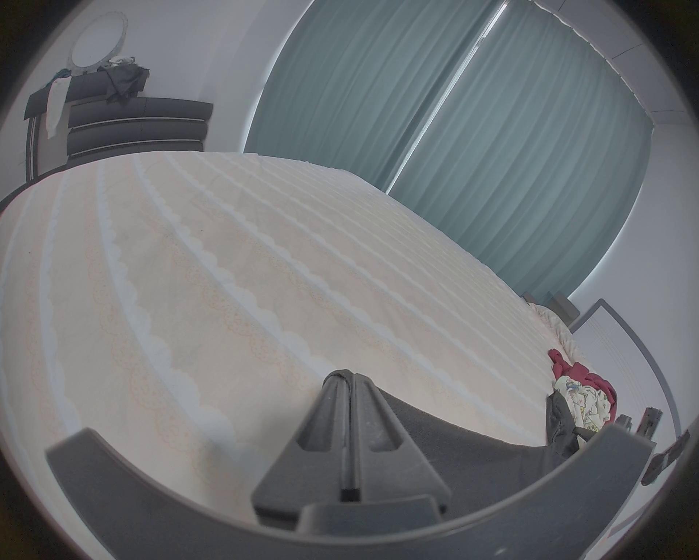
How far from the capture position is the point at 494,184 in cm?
101.7

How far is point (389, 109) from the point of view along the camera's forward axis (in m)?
1.051

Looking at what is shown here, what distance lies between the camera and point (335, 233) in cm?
31.8

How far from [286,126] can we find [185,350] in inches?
76.89

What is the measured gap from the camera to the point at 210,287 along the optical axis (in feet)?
0.447

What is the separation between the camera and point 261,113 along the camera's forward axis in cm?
135.9

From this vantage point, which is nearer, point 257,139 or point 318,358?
point 318,358

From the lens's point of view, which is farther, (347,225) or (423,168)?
(423,168)

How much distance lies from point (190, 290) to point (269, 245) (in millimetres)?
107

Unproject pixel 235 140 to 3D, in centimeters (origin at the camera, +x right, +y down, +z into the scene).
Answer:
(-116.3, -142.4, 148.9)

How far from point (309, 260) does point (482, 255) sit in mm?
1490

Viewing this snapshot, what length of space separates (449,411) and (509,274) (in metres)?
1.607

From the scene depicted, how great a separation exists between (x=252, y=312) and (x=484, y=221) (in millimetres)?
1523

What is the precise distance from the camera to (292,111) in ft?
4.173

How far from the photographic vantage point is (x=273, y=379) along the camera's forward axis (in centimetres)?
11.2

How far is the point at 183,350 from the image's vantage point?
9.3cm

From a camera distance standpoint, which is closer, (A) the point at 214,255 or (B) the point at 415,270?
(A) the point at 214,255

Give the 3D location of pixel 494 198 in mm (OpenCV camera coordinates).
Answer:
(1020, -570, 1053)

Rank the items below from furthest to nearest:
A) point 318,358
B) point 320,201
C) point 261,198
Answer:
point 320,201
point 261,198
point 318,358

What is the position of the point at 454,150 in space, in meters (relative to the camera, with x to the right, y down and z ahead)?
(0.717, -0.881, 1.029)

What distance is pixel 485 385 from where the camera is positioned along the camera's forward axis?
19.9 centimetres

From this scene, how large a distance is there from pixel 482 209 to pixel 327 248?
1.375 m

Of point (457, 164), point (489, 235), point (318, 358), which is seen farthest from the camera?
point (489, 235)
